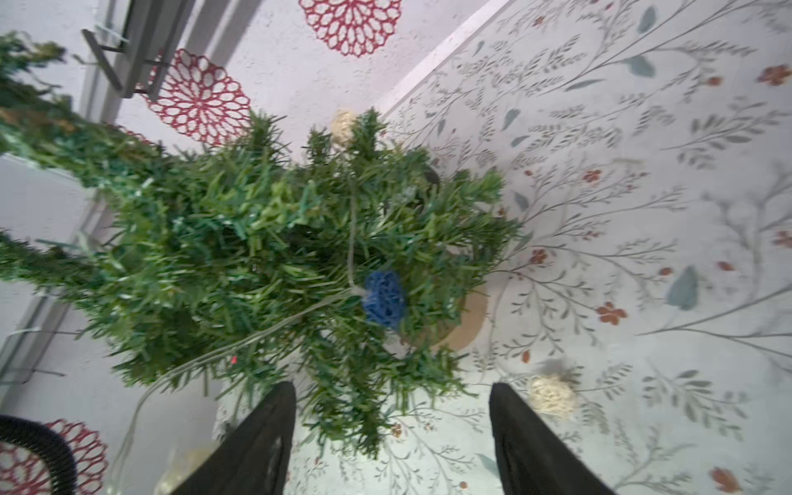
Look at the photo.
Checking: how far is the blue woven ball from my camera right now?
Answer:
0.171 m
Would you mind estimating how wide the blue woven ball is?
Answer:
0.028 m
